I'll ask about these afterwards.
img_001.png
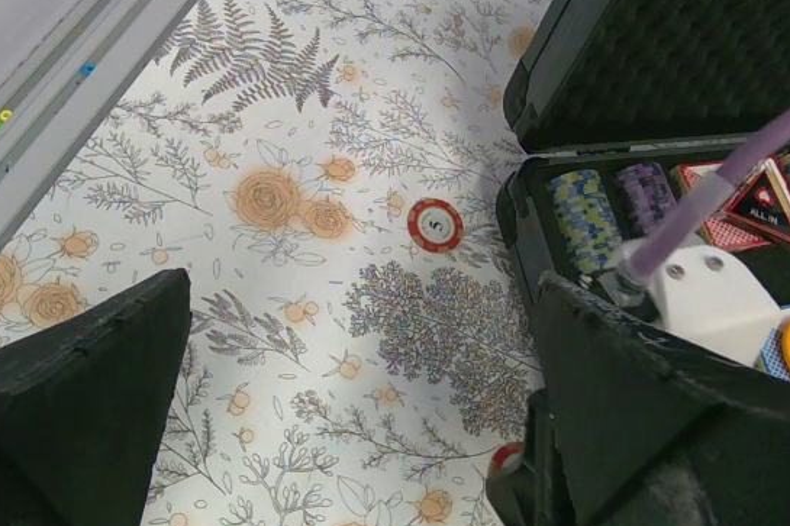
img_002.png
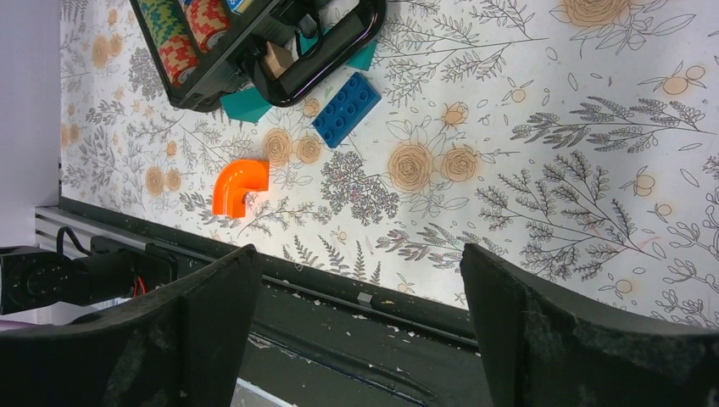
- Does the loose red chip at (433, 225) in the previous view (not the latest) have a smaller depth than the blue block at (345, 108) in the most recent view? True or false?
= false
